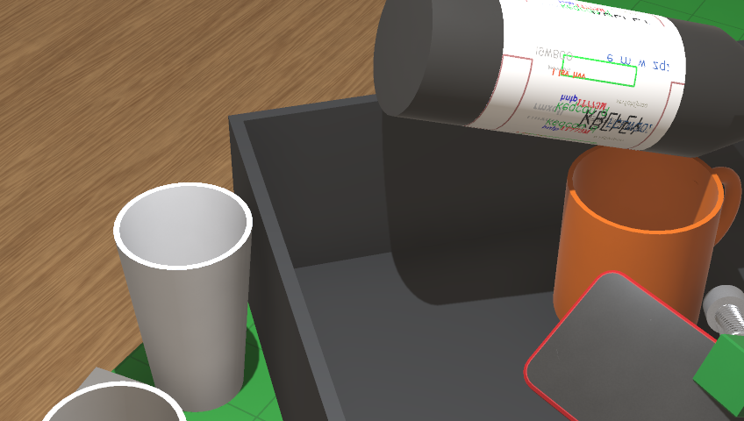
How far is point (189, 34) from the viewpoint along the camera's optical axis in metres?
2.789

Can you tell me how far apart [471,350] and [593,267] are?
3.46 inches

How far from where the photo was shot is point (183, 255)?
76.0 cm

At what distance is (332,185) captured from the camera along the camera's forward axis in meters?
0.820

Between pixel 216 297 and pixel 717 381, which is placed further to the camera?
pixel 216 297

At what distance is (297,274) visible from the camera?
2.783 feet

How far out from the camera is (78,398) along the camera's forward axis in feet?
2.107

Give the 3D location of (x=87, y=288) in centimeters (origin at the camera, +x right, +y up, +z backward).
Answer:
(-45.6, -12.4, -218.5)

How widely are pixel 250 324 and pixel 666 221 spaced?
0.259 meters

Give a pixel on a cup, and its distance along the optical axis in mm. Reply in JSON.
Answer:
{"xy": [190, 297], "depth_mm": 697}

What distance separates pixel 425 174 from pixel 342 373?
0.446 ft

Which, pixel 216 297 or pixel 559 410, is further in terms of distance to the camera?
pixel 216 297

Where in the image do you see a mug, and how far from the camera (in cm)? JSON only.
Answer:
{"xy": [646, 205], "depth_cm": 83.0}

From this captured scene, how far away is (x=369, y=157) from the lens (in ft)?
2.673

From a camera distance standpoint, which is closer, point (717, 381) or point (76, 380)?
point (717, 381)

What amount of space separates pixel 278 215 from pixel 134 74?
6.278ft

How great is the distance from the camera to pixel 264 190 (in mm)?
724

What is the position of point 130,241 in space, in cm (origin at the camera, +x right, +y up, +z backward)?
(-12.9, -1.7, -72.6)

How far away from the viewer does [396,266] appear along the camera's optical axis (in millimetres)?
855
